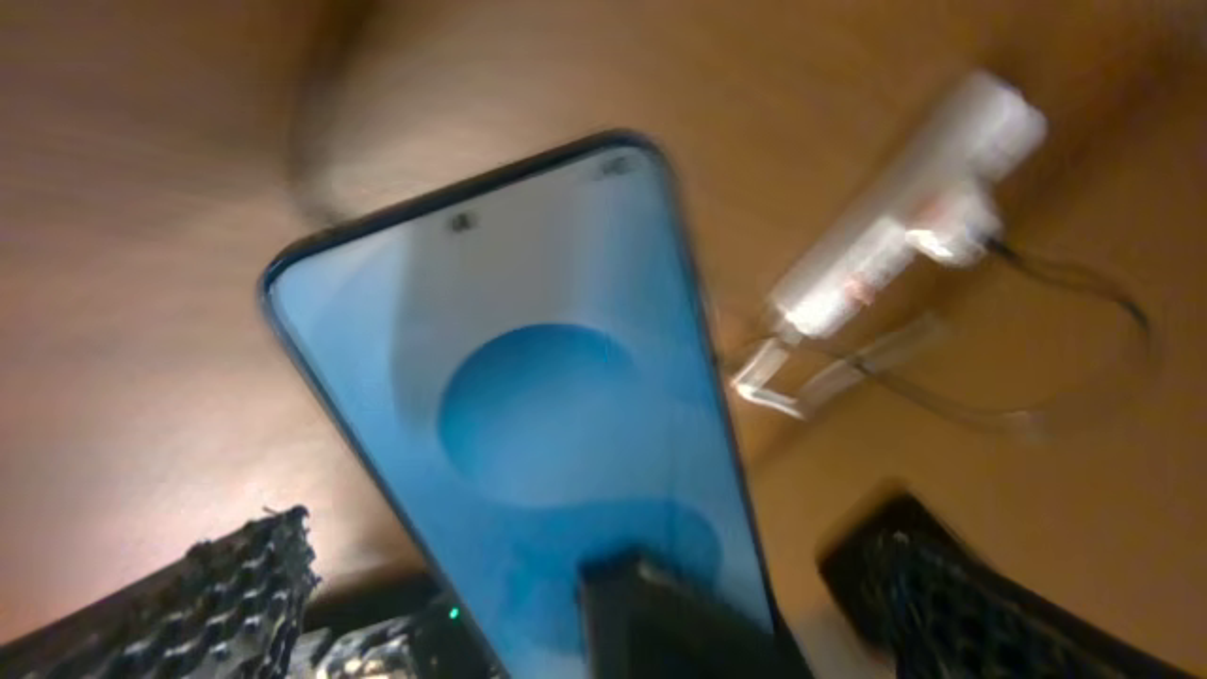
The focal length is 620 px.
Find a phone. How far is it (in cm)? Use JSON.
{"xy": [487, 314], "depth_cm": 11.4}
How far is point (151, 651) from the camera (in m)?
0.064
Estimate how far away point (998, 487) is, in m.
0.721
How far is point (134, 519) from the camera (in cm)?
27.8
